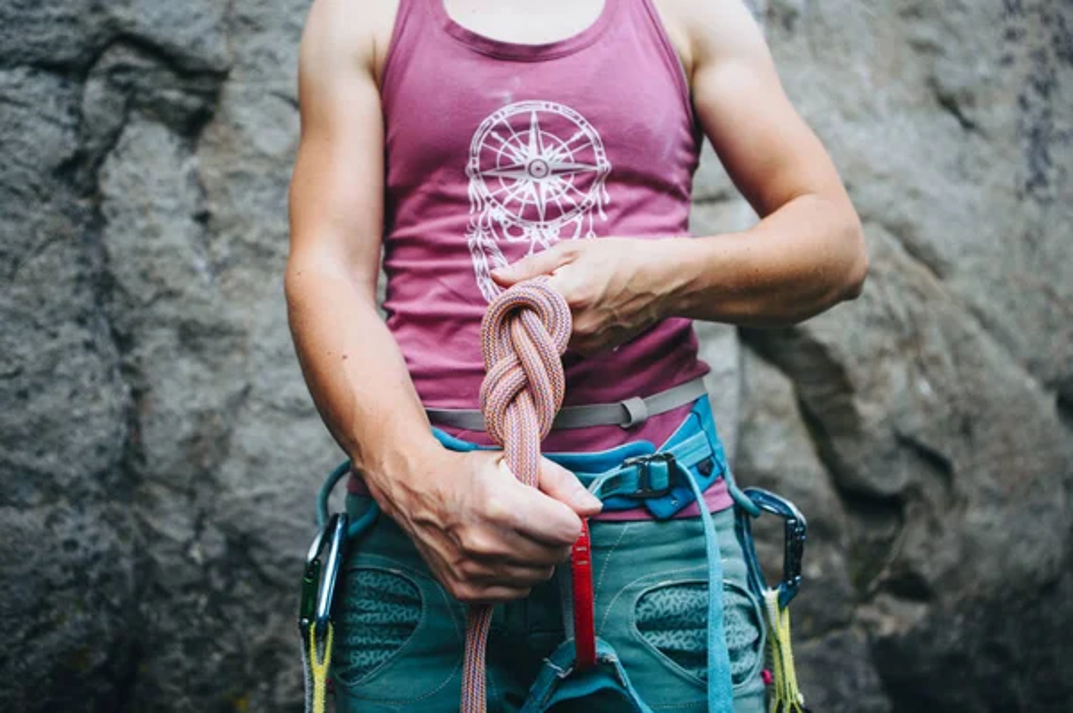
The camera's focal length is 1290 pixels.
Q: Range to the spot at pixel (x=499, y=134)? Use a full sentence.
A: The estimated depth of the spot at pixel (x=499, y=134) from the camera is 108.3 cm.
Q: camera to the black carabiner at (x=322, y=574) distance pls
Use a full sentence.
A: Relative to the camera, the black carabiner at (x=322, y=574) sits at a depth of 107.3 cm.
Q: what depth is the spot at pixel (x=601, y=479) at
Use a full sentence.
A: The spot at pixel (x=601, y=479) is at a depth of 102.9 cm.
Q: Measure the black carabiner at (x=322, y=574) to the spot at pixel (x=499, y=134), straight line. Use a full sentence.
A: The straight-line distance between the black carabiner at (x=322, y=574) and the spot at pixel (x=499, y=134) is 39.6 cm.
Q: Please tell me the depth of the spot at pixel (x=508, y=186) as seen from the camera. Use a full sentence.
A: The camera sees the spot at pixel (x=508, y=186) at a depth of 108.9 cm.
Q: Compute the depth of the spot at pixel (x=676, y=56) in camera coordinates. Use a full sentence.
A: The depth at the spot at pixel (x=676, y=56) is 113.5 cm.
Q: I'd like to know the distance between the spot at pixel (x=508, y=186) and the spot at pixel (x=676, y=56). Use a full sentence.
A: The Euclidean distance from the spot at pixel (x=508, y=186) to the spot at pixel (x=676, y=56) measures 19.5 cm.
